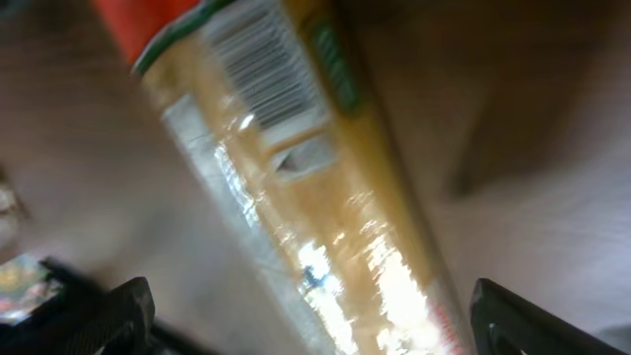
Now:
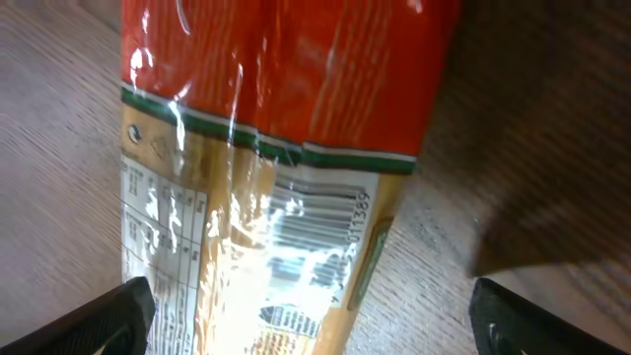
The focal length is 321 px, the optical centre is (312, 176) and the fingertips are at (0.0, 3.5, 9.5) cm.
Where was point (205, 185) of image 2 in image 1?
[186, 88]
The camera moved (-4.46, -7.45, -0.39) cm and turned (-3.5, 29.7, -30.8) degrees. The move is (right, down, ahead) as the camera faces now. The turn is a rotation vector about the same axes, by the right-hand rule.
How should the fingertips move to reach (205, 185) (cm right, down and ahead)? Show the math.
Match in image 1: (186, 88)
Lens distortion: small
With the camera's turn undone = (186, 88) rotated by (3.5, -29.7, 30.8) degrees = (34, -104)
Parallax in y = -104 - 185 = -289 px
Pixels from centre = -104 - 176 = -280 px
Depth = (focal length · move down - pixels from centre · move ahead) / parallax = (321 · (-7.45) - (-280) · (-0.39)) / (-289) = (-2391.45 - 109.2) / (-289) = -2500.65 / (-289) = 8.7 cm
Right of the camera = (x - centre x) · depth / focal length = (205 - 312) · 8.7 / 321 = -2.9 cm
Down from the camera = (y - centre y) · depth / focal length = (185 - 176) · 8.7 / 321 = 0.2 cm
From the fingertips = (right, down, depth) - fingertips = (-2.9, 0.2, 8.7) - (0.0, 3.5, 9.5) = (-2.9, -3.3, -0.8) cm
Would the fingertips close on that exact spot? no
